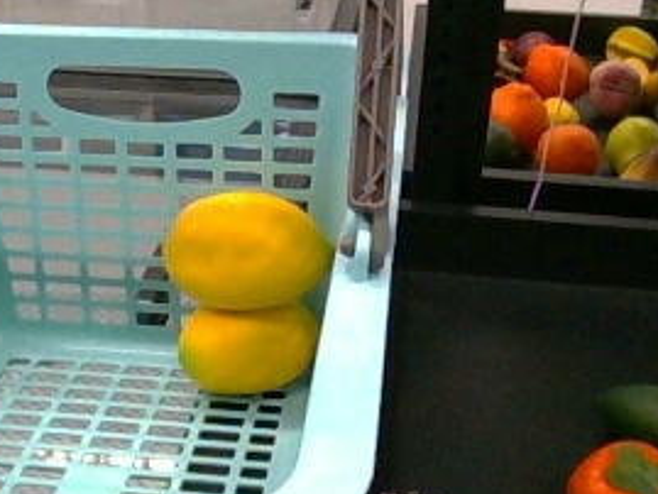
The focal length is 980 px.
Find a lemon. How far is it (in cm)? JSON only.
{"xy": [243, 250], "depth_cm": 48.6}
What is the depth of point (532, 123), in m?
1.283
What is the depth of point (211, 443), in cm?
51.2
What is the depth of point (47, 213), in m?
0.557
